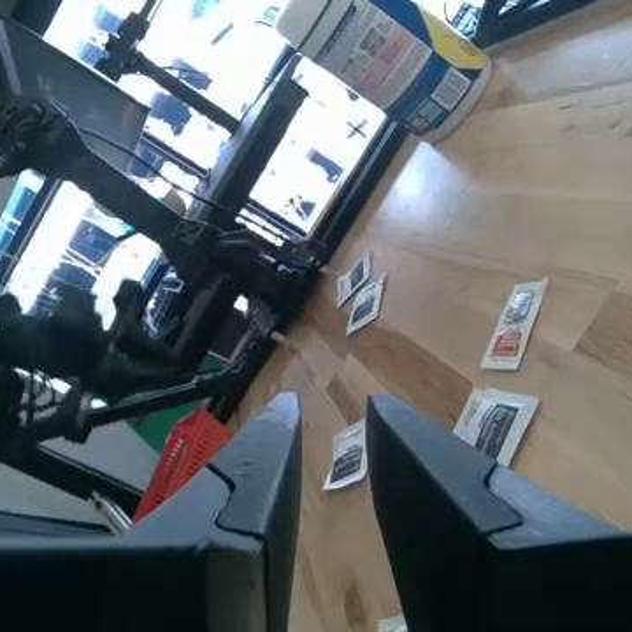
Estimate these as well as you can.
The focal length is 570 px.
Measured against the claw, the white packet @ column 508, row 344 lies right.
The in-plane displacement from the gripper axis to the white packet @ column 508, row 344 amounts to 12 cm right and 8 cm down.
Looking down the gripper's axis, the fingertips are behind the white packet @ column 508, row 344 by 22 cm.
